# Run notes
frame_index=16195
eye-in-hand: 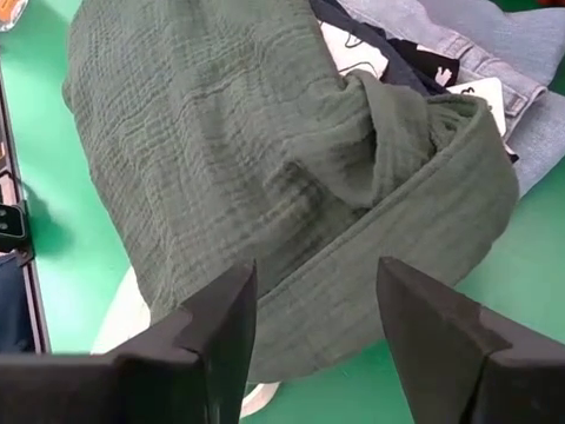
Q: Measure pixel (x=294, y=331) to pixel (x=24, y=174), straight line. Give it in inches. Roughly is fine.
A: Roughly 17 in.
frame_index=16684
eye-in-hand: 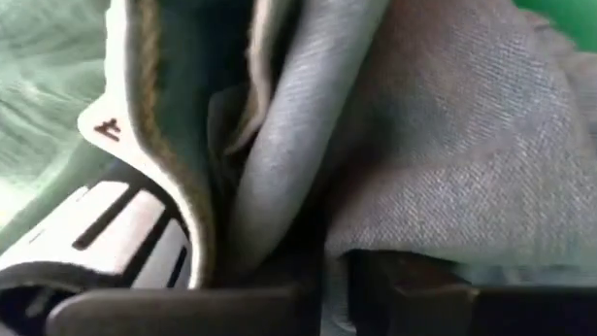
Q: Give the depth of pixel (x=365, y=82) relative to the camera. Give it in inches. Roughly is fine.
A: About 3 in from the camera.
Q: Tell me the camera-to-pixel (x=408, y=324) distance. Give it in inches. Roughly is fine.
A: About 2 in.
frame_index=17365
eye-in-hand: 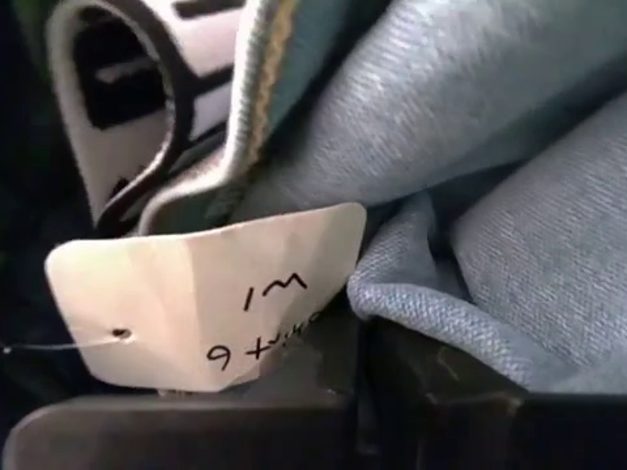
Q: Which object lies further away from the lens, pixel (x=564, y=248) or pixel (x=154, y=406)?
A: Pixel (x=564, y=248) is farther.
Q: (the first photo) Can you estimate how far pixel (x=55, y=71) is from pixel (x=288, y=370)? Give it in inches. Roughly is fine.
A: 20 in
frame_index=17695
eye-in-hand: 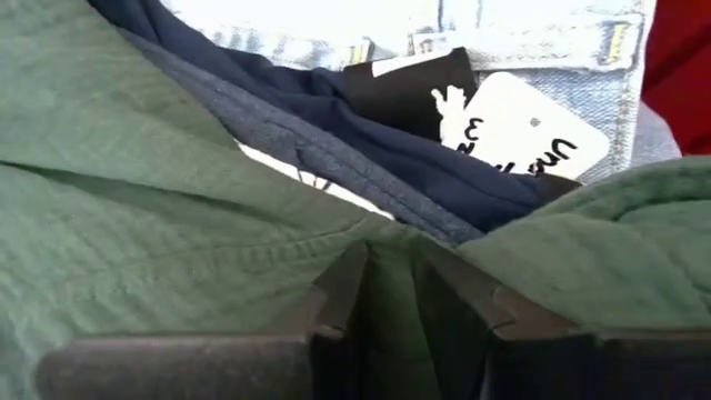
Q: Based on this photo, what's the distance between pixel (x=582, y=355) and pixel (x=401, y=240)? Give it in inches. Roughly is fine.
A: 3 in or so.
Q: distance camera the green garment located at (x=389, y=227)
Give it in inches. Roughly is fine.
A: Somewhere near 4 in.
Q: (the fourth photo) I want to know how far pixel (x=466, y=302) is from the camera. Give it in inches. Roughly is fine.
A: Pixel (x=466, y=302) sits about 3 in away.
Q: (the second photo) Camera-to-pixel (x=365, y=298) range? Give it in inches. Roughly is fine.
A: It's roughly 3 in from the lens.
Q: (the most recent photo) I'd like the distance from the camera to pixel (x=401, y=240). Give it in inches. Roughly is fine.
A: It's 4 in away.
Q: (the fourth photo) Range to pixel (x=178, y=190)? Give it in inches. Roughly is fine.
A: 4 in.
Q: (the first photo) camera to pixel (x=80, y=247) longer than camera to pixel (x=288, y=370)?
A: Yes
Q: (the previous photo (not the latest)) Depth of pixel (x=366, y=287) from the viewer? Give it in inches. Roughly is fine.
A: Its depth is about 3 in.
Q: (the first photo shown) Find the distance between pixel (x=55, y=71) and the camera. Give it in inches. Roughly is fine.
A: I'd say 20 in.
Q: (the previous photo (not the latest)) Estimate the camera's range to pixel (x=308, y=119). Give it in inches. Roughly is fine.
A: That's 3 in.
